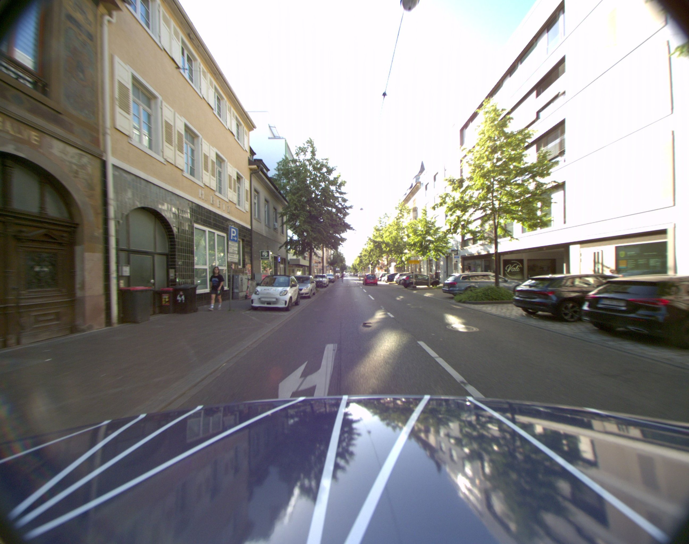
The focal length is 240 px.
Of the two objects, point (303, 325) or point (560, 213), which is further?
point (560, 213)

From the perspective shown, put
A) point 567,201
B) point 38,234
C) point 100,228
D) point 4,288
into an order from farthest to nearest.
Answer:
point 567,201, point 100,228, point 38,234, point 4,288

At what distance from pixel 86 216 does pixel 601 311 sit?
1261cm

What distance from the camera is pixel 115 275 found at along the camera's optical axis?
22.1ft

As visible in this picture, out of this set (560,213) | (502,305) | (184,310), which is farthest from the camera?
(560,213)

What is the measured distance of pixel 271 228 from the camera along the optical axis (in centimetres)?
2098

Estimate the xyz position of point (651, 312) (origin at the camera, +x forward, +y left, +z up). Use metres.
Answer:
(4.83, -6.09, -0.76)

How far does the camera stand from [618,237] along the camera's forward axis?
36.4 ft

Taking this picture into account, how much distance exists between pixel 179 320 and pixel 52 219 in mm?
4069

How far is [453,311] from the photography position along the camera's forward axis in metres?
10.5

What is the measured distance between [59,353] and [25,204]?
3.23m

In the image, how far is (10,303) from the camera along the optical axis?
15.9 ft

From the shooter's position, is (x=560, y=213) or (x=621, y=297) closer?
(x=621, y=297)

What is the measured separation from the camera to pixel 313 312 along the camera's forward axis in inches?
426

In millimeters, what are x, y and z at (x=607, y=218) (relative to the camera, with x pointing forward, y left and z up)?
(11529, -12484, 2687)

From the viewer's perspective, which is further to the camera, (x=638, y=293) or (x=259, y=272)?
(x=259, y=272)

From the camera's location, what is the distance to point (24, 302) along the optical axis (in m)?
5.04

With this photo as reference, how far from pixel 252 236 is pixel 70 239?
10938 millimetres

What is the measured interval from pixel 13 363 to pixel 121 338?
174cm

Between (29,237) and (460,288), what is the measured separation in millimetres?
15706

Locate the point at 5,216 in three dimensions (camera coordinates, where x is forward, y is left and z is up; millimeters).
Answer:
(4719, 6645, 1144)

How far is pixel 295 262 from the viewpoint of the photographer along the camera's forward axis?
87.1 feet

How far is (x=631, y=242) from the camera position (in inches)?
422
